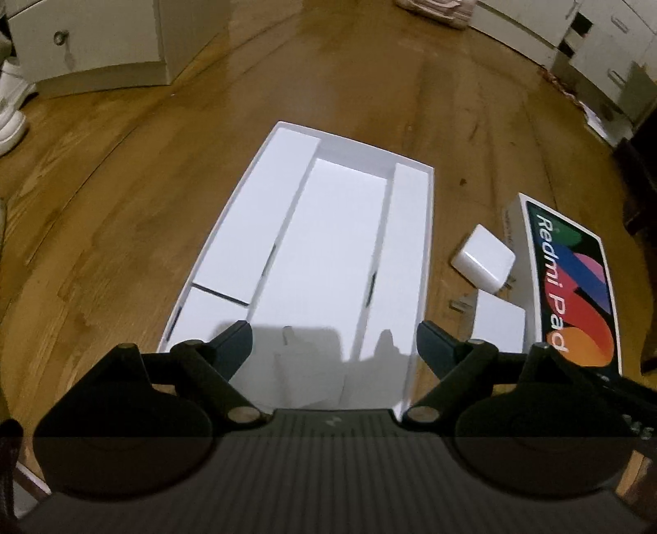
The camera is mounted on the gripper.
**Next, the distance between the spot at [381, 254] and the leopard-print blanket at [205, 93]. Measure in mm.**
No leopard-print blanket in view.

